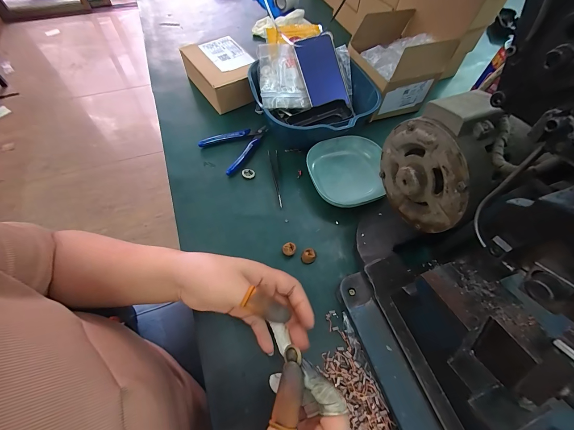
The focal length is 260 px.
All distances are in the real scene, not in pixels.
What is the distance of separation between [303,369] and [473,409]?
15.2cm

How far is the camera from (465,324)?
21.0 centimetres

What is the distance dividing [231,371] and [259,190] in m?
0.25

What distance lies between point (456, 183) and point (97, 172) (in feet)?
5.22

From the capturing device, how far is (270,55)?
46.0 centimetres

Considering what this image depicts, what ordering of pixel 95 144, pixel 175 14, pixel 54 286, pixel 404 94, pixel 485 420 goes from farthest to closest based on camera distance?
pixel 95 144
pixel 175 14
pixel 404 94
pixel 54 286
pixel 485 420

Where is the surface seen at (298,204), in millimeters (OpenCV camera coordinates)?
(19, -16, 411)

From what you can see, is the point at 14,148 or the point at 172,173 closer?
the point at 172,173

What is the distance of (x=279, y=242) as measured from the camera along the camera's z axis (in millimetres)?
377

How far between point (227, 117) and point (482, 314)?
0.49m

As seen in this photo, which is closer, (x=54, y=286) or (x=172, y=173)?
(x=54, y=286)

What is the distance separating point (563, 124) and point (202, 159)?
0.43m

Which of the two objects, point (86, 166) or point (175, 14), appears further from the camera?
point (86, 166)

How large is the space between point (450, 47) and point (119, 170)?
57.64 inches

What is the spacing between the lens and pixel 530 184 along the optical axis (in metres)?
0.21

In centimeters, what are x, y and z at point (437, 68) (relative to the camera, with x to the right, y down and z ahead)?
(25.7, -25.0, 44.6)

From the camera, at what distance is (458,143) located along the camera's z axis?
0.24 metres

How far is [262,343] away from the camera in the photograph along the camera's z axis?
0.28m

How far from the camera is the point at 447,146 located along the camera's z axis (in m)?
0.25

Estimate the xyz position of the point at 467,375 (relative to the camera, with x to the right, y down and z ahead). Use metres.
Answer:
(0.161, 0.144, 0.234)

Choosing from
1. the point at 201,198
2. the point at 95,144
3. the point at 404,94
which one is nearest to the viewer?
the point at 201,198

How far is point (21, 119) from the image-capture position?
1549mm

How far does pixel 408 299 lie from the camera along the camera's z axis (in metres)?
0.27
